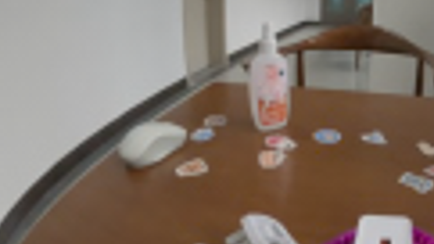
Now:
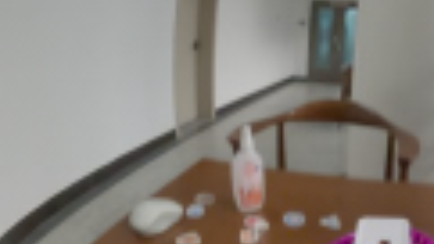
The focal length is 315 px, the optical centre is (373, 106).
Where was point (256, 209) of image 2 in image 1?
[279, 128]
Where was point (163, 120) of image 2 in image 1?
[173, 69]
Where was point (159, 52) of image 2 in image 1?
[167, 0]
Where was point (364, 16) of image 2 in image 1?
out of view
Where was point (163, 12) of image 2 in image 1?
out of view
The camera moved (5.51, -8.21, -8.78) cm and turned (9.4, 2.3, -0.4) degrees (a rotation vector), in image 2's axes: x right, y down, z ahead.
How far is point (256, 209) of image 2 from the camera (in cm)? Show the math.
In image 1: (279, 128)
Lens distortion: too large to triangulate
Estimated depth ~ 51.3 cm
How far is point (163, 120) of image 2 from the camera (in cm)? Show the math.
In image 1: (173, 69)
Lens distortion: too large to triangulate
Estimated depth ~ 257.5 cm
